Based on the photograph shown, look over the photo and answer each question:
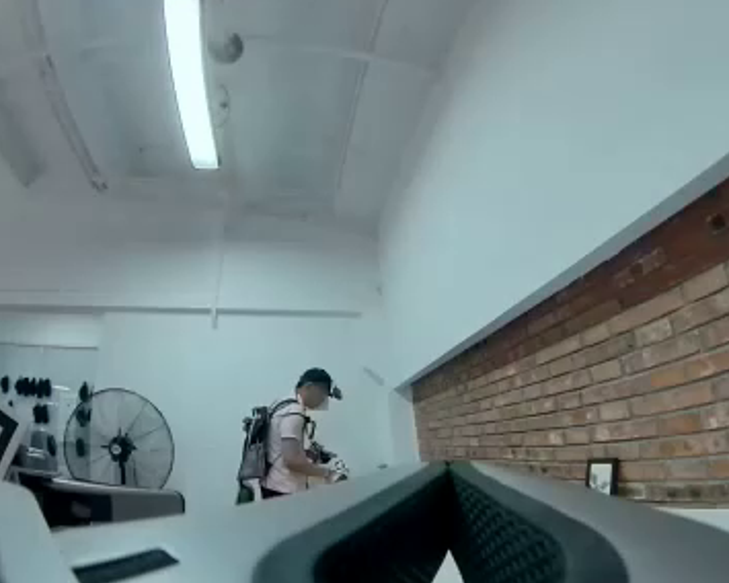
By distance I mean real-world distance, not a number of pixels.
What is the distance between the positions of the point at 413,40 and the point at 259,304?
7.440 ft

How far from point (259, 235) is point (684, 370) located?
320.5 centimetres

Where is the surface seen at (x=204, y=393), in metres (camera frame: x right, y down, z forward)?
(-1.284, 0.760, 2.371)

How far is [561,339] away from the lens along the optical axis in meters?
0.861

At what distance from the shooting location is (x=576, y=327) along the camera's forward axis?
2.627 ft

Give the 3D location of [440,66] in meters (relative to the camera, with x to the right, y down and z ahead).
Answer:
(0.395, -1.440, 1.715)

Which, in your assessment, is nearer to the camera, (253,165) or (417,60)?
(417,60)

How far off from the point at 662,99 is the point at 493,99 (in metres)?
0.801

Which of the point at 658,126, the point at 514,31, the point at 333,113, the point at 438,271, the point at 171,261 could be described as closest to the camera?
the point at 658,126

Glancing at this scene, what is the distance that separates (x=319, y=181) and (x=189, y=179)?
4.159ft

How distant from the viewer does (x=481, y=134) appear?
120.3cm

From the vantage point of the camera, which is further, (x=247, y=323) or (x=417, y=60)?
(x=247, y=323)

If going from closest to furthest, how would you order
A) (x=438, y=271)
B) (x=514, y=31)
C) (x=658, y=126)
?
(x=658, y=126)
(x=514, y=31)
(x=438, y=271)

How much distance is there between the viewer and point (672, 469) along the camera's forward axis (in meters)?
0.416

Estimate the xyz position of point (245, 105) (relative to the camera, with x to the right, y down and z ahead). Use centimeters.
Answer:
(-90.7, -131.2, 212.1)

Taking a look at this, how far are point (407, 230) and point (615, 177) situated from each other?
5.469 feet

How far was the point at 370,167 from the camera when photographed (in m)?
2.567

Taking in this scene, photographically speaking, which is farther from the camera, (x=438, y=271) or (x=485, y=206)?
(x=438, y=271)

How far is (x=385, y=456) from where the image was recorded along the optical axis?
227.1 centimetres

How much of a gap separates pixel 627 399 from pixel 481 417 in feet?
2.754

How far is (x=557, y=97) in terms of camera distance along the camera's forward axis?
0.738 metres

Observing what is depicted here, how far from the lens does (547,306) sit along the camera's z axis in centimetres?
94.4

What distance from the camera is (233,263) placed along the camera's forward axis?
9.441ft
